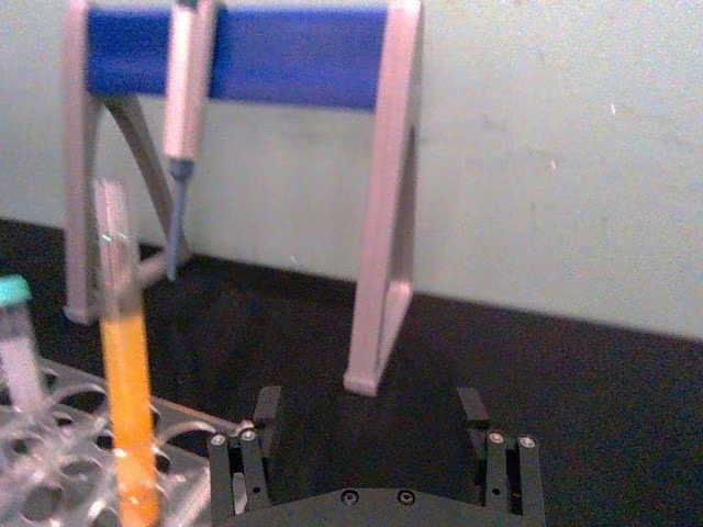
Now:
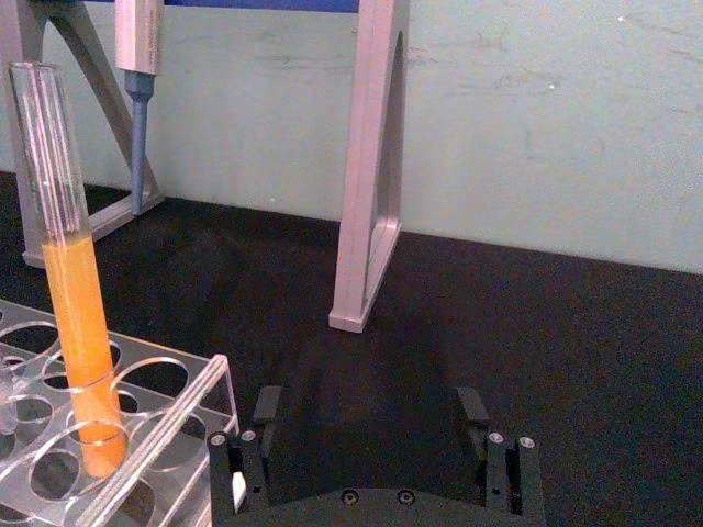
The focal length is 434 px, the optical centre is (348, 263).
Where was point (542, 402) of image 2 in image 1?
[546, 469]
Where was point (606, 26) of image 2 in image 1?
[600, 114]
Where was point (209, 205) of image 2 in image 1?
[234, 264]
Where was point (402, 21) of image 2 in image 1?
[413, 116]
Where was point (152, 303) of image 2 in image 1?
[180, 361]
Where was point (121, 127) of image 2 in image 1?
[158, 194]
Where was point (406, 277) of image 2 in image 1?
[418, 339]
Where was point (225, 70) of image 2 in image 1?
[254, 144]
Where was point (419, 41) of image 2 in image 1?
[429, 123]
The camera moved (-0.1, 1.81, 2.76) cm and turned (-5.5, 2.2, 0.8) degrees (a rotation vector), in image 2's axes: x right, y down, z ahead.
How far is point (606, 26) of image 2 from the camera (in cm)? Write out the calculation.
Same point in image 1: (600, 114)
Lens distortion: small
Without the rotation = (600, 114) rotated by (5.5, -2.2, -0.8) degrees = (585, 66)
Shift in y = 66 − 26 = 40 px
Pixels from centre = 66 − 263 = -197 px
Depth = (focal length × move down − pixels from centre × move ahead) / shift = (434 × 1.81 − (-197) × 2.76) / 40 = (785.54 − (-543.72)) / 40 = 1329.26 / 40 = 33.2 cm
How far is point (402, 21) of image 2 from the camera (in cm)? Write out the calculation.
Same point in image 1: (413, 116)
Lens distortion: small
Without the rotation = (413, 116) rotated by (5.5, -2.2, -0.8) degrees = (396, 68)
Shift in y = 68 − 21 = 47 px
Pixels from centre = 68 − 263 = -195 px
Depth = (focal length × move down − pixels from centre × move ahead) / shift = (434 × 1.81 − (-195) × 2.76) / 47 = (785.54 − (-538.2)) / 47 = 1323.74 / 47 = 28.2 cm
